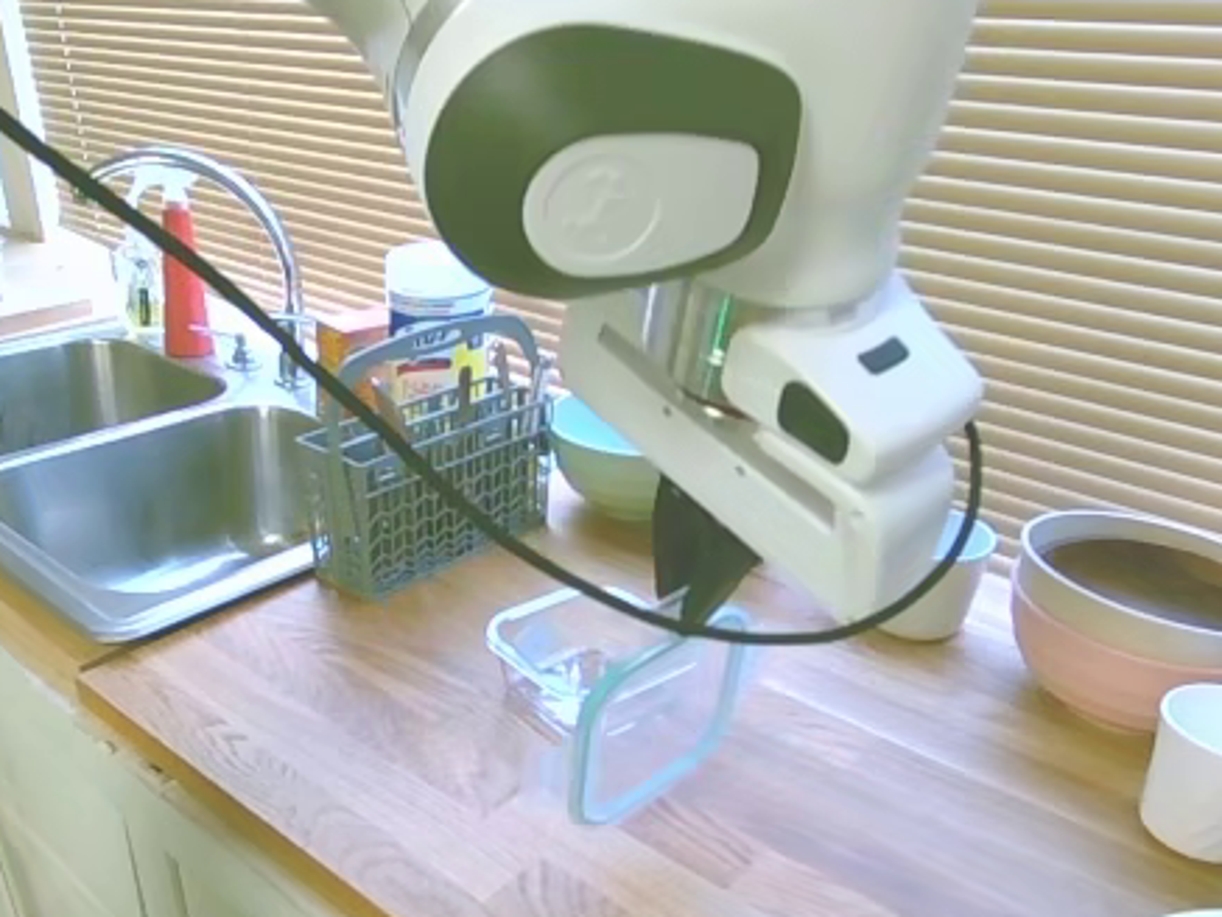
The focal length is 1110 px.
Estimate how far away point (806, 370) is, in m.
0.38
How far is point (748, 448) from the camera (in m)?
0.45
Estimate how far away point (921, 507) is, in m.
0.40
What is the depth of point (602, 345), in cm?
49.6
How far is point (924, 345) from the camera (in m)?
0.40
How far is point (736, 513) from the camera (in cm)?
46.8
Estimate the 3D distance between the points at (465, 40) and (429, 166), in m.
0.03
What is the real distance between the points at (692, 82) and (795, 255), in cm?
8.4
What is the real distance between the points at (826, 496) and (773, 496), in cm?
2.7
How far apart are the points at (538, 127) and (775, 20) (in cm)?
7.4
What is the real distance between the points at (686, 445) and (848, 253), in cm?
12.5
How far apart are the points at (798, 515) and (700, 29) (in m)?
0.19
